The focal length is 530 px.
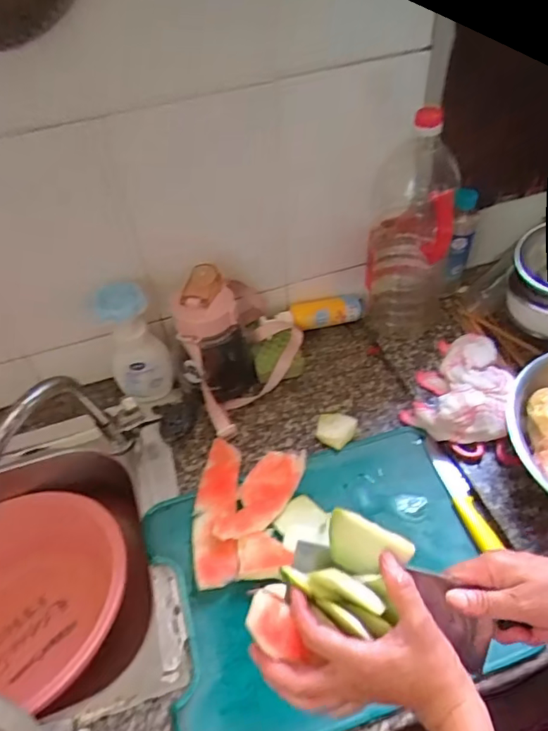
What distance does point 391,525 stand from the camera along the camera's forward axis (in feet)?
2.06

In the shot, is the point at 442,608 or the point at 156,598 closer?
the point at 442,608

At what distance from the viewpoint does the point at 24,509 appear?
757 mm

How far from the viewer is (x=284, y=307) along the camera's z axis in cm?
80.2

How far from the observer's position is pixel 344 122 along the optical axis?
0.59 m

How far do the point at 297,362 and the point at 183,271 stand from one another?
21.0 centimetres

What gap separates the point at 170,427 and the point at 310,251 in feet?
1.06

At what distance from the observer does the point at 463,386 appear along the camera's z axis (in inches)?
27.18

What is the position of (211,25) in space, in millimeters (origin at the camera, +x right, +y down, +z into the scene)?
(-56, -306, 476)

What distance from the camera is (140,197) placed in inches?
24.67

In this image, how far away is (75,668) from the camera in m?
0.58

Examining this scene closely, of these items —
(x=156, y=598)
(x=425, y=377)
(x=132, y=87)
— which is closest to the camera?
(x=132, y=87)

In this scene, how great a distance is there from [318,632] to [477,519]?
294mm

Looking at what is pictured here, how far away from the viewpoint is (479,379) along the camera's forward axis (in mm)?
694

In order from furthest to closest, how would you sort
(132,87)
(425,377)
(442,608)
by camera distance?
(425,377) → (132,87) → (442,608)

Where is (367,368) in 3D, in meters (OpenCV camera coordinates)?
(0.138, 0.005, 0.782)

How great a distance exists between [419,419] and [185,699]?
0.42m

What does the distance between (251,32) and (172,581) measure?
23.04 inches

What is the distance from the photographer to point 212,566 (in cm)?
59.7

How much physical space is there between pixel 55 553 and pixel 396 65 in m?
0.79

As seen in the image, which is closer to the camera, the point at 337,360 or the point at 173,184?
the point at 173,184

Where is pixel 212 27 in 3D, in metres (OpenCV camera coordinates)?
(-0.056, -0.306, 0.481)
